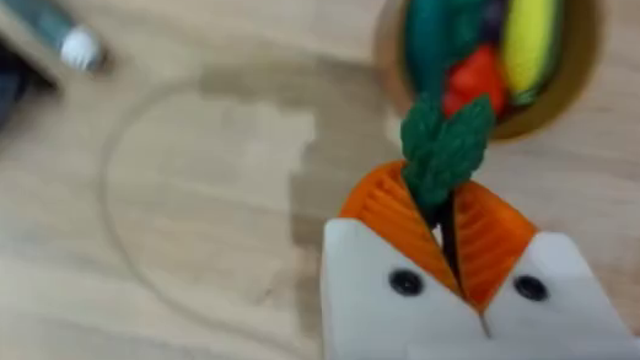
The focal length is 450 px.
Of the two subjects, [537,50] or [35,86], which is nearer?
[537,50]

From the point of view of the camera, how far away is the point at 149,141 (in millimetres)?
404

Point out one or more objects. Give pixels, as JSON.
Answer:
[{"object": "bucket", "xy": [397, 36]}]

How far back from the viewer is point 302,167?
1.343 ft

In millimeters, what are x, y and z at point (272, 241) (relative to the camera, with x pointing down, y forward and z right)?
(56, 404, -44)

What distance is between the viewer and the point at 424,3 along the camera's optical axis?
0.327 meters

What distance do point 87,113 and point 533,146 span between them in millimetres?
410

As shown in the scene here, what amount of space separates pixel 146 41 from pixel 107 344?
0.276 meters

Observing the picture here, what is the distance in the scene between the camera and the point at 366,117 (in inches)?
16.33

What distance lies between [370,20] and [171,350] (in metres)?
0.351

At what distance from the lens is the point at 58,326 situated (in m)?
0.390

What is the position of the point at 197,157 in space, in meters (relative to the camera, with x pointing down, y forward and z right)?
(-0.020, 0.405, -0.112)

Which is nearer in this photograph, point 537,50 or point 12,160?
point 537,50

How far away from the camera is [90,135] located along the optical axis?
0.401 m

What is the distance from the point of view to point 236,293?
40.0 centimetres

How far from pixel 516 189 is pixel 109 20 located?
0.404m

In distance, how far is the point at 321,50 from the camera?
0.415 meters
